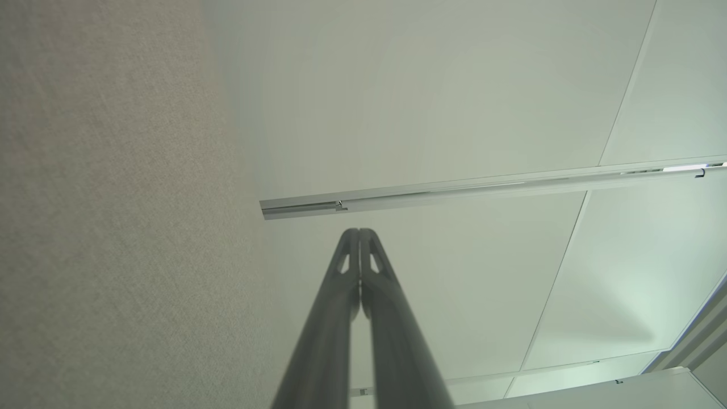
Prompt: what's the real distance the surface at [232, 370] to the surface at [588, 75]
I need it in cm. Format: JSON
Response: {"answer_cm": 70.7}

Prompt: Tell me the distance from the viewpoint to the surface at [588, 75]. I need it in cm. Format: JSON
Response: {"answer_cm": 49.4}

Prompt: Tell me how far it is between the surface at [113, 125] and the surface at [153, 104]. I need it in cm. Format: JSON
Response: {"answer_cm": 4.5}

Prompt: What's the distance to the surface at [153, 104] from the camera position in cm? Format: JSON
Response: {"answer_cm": 20.3}

